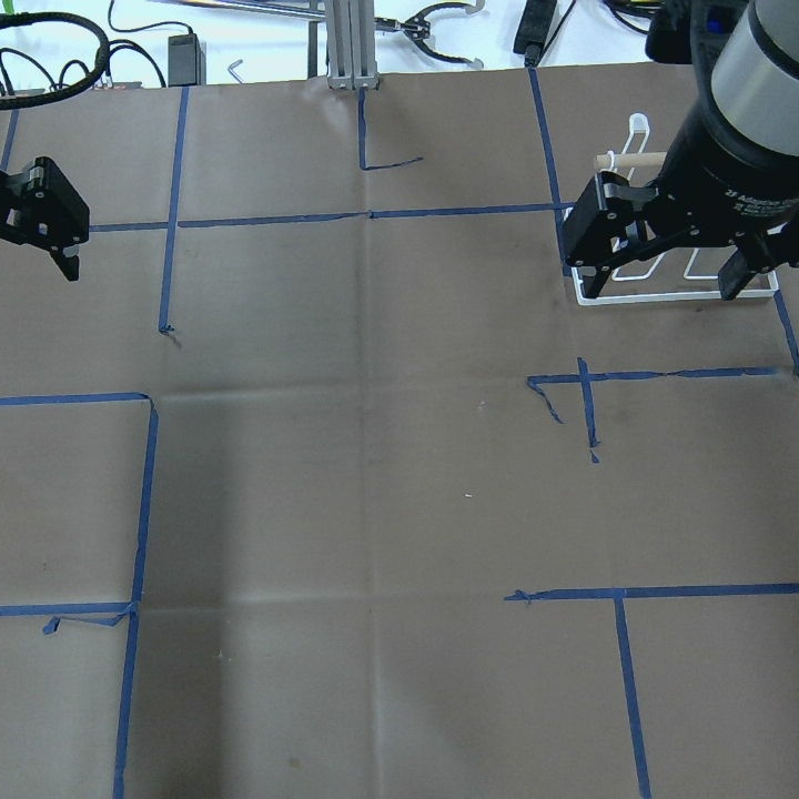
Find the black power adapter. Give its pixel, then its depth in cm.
(186, 53), 121.6 cm
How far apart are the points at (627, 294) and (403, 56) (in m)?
0.558
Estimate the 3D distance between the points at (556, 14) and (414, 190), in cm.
47.1
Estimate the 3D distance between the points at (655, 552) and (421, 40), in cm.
85.4
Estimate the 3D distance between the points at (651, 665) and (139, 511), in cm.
54.3
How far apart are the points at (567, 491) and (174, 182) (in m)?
0.635
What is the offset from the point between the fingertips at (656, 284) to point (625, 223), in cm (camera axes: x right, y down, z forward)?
-4.1, -2.9, -5.6
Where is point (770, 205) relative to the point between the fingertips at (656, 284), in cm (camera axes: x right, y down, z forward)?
0.0, -1.8, -14.2
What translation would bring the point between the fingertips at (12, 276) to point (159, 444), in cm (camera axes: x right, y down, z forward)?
4.0, 14.3, 28.6
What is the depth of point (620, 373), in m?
0.874
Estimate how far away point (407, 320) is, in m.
0.914
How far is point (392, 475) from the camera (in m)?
0.838
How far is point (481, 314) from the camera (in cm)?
91.4
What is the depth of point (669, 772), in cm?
71.1
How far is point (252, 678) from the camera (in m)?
0.762
